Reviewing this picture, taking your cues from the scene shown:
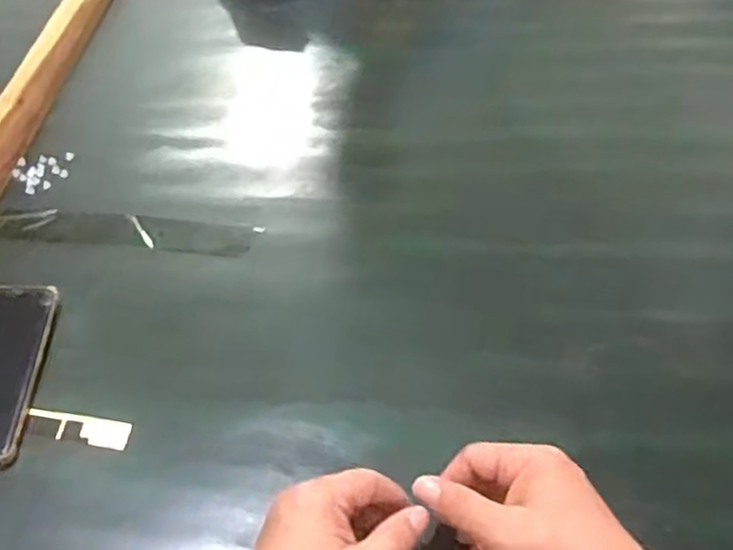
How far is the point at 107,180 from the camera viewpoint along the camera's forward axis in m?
0.692

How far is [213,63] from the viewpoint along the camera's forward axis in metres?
0.853

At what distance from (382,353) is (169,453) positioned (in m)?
0.185

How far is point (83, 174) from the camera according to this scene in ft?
2.282

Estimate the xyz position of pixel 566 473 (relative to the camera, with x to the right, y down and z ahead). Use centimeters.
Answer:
(10.3, 10.9, 42.6)

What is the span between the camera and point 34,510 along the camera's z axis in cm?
44.2

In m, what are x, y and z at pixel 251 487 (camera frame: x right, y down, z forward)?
(-0.080, 0.145, 0.485)

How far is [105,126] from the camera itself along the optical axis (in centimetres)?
73.6

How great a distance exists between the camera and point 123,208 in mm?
667

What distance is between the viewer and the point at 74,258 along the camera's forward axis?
611 mm

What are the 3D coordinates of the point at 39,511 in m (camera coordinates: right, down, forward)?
(-0.217, 0.158, 0.441)

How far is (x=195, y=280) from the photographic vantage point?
0.593m

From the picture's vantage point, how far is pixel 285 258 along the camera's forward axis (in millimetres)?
629

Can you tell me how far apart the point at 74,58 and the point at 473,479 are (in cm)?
66.8

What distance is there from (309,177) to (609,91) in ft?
1.351
